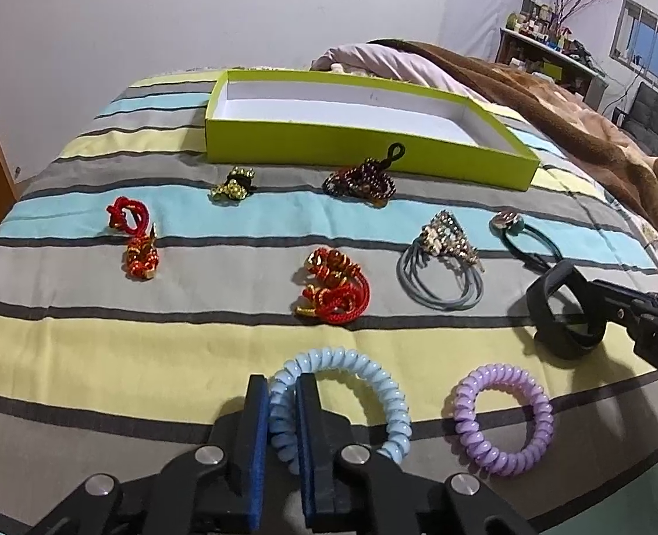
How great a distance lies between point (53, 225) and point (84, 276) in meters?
0.059

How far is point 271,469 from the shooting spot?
0.346ft

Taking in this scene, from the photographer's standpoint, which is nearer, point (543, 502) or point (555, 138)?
point (543, 502)

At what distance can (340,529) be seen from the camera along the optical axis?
0.065 meters

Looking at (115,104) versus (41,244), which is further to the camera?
(115,104)

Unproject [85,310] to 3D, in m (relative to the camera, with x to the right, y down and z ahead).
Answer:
(-0.110, 0.018, 0.135)

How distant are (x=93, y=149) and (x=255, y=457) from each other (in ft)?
0.910

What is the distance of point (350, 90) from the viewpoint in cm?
35.0

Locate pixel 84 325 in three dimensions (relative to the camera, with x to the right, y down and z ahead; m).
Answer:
(-0.107, 0.024, 0.130)

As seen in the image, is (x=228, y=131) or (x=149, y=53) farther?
(x=149, y=53)

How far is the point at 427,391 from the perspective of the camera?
0.138 meters

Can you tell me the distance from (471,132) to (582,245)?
180 mm

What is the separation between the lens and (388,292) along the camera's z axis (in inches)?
6.83

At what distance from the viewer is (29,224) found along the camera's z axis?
168mm

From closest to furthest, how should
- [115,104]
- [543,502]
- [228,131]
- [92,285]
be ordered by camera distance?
[543,502], [92,285], [228,131], [115,104]

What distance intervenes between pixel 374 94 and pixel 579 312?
292 mm

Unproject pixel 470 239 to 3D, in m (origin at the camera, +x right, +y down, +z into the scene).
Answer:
(0.092, -0.019, 0.219)

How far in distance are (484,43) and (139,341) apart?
249.6 cm

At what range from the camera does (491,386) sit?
0.469ft

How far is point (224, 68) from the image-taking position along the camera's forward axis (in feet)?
1.381

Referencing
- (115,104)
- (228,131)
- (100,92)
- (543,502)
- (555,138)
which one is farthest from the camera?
(100,92)

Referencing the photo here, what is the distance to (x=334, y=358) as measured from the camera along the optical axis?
0.135m
